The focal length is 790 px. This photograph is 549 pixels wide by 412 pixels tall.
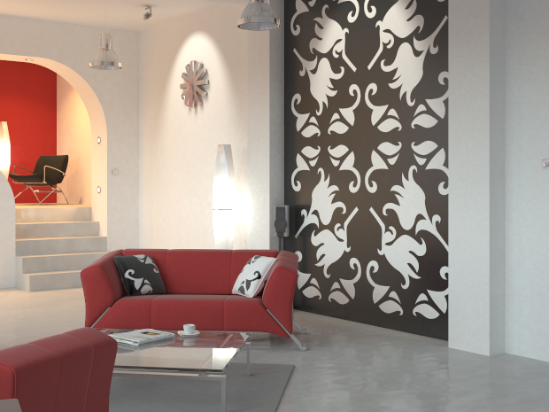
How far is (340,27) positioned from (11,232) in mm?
5078

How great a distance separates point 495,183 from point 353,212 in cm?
175

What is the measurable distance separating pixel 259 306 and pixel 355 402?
64.5 inches

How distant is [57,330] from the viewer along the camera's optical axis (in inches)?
282

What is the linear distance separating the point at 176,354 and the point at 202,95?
5351 millimetres

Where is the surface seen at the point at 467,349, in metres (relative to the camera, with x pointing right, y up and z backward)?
(1.55, -1.15, -6.40)

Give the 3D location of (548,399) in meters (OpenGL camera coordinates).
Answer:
(1.71, -1.20, -5.03)

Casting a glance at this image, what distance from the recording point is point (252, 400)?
4.86m

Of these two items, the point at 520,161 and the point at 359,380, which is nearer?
the point at 359,380

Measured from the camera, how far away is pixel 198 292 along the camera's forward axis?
697 centimetres

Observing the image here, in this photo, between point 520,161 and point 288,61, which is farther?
point 288,61

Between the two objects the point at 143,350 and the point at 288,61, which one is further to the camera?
the point at 288,61

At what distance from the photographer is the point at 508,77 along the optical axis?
6272 millimetres

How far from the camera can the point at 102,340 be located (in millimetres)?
3501

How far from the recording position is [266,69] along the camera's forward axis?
8.40m

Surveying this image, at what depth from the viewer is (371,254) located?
7.51 metres

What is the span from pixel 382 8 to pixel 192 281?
3.07 m

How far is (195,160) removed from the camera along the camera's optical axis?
9.93 metres

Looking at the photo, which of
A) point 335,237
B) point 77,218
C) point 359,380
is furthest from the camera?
point 77,218

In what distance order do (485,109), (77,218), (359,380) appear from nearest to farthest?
1. (359,380)
2. (485,109)
3. (77,218)

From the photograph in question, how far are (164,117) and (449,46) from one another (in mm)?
5001

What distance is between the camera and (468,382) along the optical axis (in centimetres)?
542

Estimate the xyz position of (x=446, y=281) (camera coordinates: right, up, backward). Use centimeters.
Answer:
(147, -64, -681)
